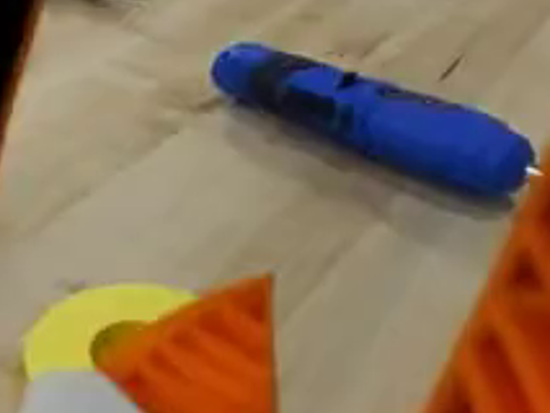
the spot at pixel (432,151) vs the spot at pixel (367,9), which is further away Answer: the spot at pixel (367,9)
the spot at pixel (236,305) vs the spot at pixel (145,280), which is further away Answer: the spot at pixel (145,280)
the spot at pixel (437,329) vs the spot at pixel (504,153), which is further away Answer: the spot at pixel (504,153)
